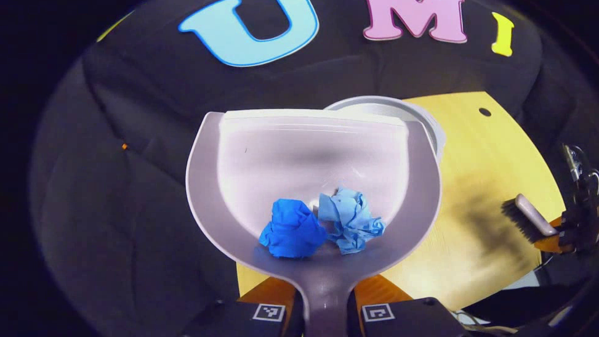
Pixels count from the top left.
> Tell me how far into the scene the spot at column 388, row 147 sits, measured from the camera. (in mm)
~157 mm
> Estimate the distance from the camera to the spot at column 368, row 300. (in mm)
~71 mm
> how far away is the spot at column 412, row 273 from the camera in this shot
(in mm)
~315 mm
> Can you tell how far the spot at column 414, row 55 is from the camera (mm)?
~364 mm
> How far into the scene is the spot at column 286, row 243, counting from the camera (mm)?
~124 mm
